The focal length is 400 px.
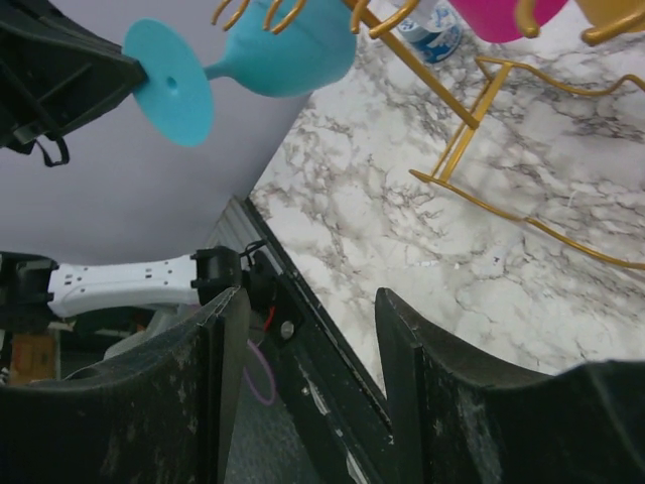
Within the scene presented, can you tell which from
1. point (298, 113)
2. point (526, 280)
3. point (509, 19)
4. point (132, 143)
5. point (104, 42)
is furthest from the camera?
point (298, 113)

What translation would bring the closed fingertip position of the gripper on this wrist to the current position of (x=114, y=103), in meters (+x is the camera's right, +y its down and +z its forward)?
(-0.134, -0.113, 0.110)

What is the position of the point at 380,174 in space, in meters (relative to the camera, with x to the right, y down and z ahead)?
(0.082, -0.104, 0.590)

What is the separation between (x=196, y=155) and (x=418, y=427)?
795 millimetres

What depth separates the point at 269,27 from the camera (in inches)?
10.64

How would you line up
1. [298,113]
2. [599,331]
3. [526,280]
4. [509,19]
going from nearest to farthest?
1. [509,19]
2. [599,331]
3. [526,280]
4. [298,113]

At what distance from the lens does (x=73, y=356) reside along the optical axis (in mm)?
2647

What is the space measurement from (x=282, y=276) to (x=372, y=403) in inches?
10.72

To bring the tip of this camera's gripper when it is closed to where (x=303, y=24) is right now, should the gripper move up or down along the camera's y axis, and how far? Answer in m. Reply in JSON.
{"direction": "up", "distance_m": 0.178}

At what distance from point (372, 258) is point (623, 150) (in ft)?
1.004

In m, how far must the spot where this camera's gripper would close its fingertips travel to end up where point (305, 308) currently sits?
0.483

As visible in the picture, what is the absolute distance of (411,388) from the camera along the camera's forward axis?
0.083 metres

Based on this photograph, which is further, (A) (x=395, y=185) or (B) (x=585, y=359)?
(A) (x=395, y=185)

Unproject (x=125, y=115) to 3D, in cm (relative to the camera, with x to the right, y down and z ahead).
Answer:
(-35.3, -22.8, 69.0)

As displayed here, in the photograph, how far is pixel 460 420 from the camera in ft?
0.176

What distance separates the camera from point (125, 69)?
0.242 metres

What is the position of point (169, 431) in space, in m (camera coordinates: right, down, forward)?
(-0.029, 0.035, 0.074)

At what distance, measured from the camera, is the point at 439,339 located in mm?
90

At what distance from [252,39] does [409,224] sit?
324 millimetres

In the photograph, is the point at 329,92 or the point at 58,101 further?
the point at 329,92

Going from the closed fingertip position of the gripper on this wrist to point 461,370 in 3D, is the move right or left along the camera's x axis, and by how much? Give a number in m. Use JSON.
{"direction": "right", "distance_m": 0.030}

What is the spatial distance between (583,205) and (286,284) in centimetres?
43.9

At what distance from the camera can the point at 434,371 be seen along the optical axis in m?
0.070

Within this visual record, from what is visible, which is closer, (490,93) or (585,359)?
(585,359)

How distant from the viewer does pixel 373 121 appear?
633 mm

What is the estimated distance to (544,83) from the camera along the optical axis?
44.6 centimetres

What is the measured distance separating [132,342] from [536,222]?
8.203 ft
